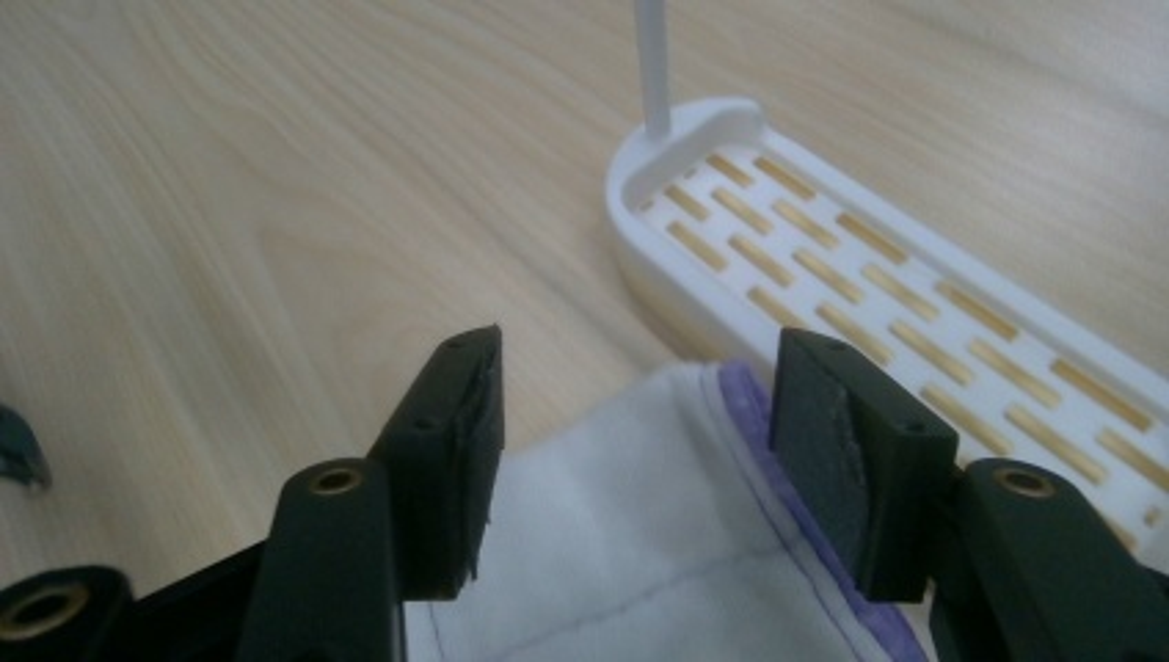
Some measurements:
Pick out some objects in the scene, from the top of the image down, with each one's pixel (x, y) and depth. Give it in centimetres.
- black plastic part: [442, 445], 8.5 cm
- black plastic part: [869, 462], 9.1 cm
- white cloth: [649, 528], 14.5 cm
- black plastic part: [1057, 583], 6.4 cm
- black plastic part: [326, 586], 6.4 cm

